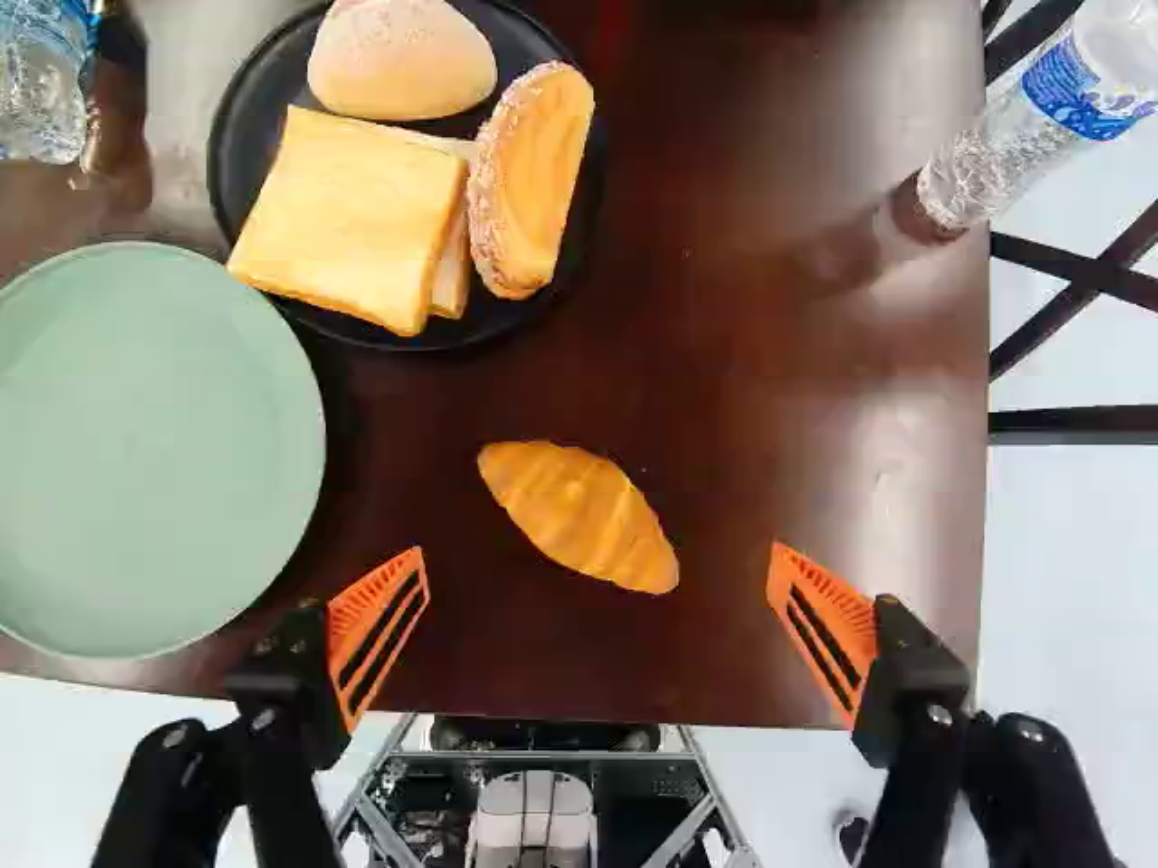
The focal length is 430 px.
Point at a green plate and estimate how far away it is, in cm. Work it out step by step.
Pixel: (156, 454)
Edge pixels: (162, 245), (162, 653)
Size in the image = 653 − 245 = 408 px
Actual size ≈ 25.0 cm
Depth = focal length × actual size ÷ size in the image = 430 × 25.0 ÷ 408 = 26.3 cm
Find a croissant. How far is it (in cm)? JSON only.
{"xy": [579, 514], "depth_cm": 24.6}
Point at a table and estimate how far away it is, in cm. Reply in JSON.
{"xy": [797, 107], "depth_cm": 31.4}
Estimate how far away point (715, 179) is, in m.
0.308
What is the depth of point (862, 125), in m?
0.317
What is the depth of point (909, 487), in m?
0.305
